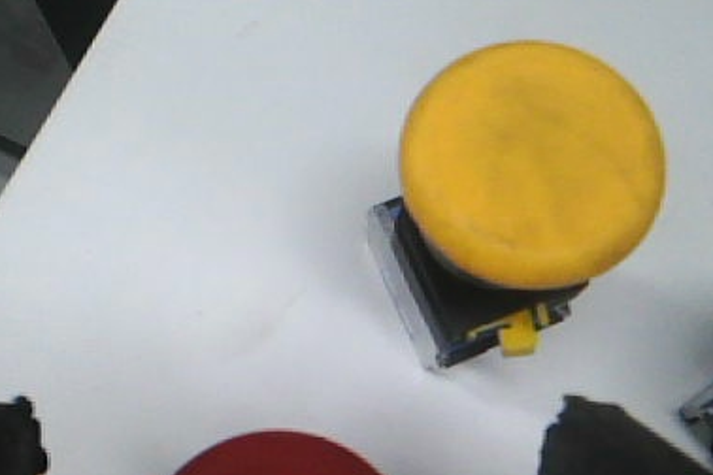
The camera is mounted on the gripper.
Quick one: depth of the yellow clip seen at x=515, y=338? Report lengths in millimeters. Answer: It's about 165 mm away.
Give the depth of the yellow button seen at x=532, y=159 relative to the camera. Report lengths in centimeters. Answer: Approximately 13.3 cm.
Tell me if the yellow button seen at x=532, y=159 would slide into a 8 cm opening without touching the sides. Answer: Yes.
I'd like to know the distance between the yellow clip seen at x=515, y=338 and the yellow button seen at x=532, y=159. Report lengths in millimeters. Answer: They're about 44 mm apart.
